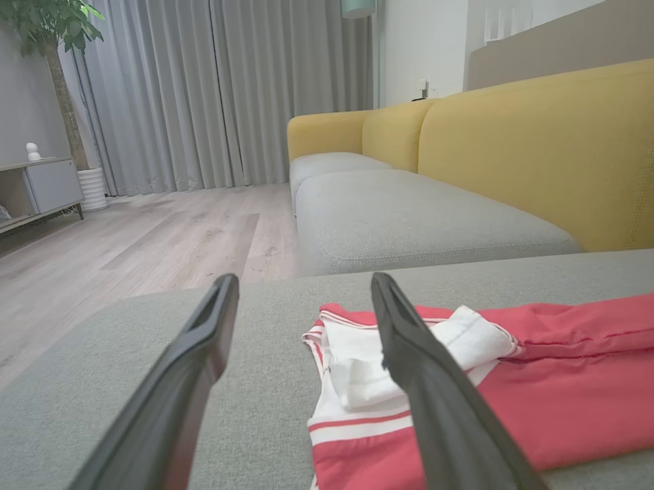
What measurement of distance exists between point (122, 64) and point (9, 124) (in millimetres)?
1380

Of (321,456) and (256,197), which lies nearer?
(321,456)

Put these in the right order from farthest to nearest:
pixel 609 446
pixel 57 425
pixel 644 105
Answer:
pixel 644 105 > pixel 57 425 > pixel 609 446

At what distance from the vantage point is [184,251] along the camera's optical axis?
1.713 metres

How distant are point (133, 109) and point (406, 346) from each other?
4104 millimetres

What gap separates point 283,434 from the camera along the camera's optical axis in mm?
223

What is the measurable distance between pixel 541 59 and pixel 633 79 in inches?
29.17

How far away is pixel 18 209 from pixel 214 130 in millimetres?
1976

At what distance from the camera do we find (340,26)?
3.389m

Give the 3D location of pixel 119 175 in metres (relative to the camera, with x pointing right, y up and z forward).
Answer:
(-2.273, 0.770, 3.502)

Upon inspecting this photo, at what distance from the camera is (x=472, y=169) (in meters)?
1.191

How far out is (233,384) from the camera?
0.883 feet

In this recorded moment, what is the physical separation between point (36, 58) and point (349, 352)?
12.167ft

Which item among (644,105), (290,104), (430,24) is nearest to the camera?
(644,105)

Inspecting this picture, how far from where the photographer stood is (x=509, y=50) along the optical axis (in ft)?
4.729

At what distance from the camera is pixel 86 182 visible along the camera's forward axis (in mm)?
2731

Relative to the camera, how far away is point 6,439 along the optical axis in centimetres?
22.9

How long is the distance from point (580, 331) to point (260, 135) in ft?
12.055

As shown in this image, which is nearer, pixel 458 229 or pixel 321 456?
pixel 321 456

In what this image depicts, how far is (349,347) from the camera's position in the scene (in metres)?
0.264

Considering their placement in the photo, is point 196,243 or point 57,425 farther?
point 196,243

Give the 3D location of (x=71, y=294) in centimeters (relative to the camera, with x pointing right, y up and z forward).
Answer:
(-106.2, -20.4, 128.8)

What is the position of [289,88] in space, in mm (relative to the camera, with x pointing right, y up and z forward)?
(-399, 1627, 3500)
